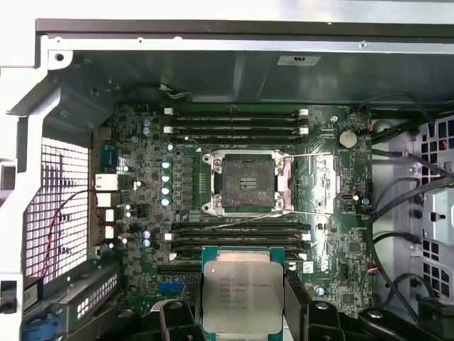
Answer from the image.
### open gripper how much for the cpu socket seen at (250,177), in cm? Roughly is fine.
Approximately 8 cm.

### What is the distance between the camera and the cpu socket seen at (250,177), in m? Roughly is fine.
Roughly 0.32 m.

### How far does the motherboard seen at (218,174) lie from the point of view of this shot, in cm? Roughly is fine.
The motherboard seen at (218,174) sits about 32 cm away.

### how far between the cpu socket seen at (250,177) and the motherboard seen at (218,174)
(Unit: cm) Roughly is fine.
Estimated: 4 cm.

